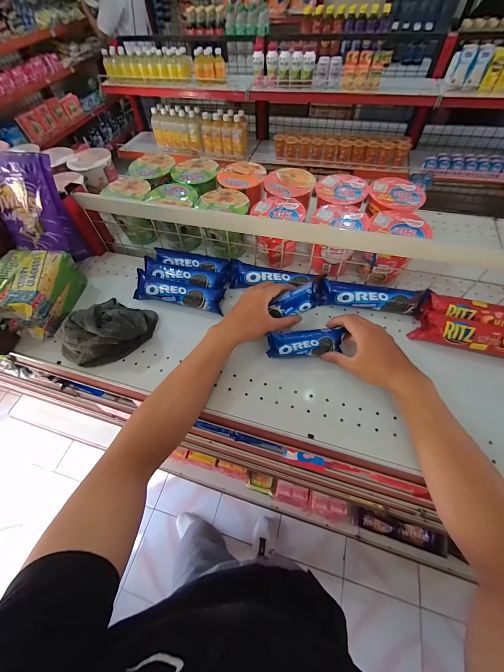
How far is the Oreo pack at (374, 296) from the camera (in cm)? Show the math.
Opposite edges: (324, 291), (421, 302)
True span ≈ 18.0 cm
Apparent span = √((421 − 324)² + (302 − 291)²) = 98 px
Focal length ≈ 260 px
Depth = focal length × true span / apparent span = 260 × 18.0 / 98 = 47.8 cm
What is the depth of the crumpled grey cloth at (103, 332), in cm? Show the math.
Opposite edges: (61, 348), (158, 316)
True span ≈ 18.2 cm
Apparent span = √((158 − 61)² + (348 − 316)²) = 102 px
Depth = focal length × true span / apparent span = 260 × 18.2 / 102 = 46.4 cm
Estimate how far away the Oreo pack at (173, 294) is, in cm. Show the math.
Opposite edges: (136, 283), (223, 299)
True span ≈ 17.4 cm
Apparent span = √((223 − 136)² + (299 − 283)²) = 88 px
Depth = focal length × true span / apparent span = 260 × 17.4 / 88 = 51.4 cm
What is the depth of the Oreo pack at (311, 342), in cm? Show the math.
Opposite edges: (267, 340), (347, 334)
True span ≈ 13.3 cm
Apparent span = √((347 − 267)² + (340 − 334)²) = 80 px
Depth = focal length × true span / apparent span = 260 × 13.3 / 80 = 43.2 cm
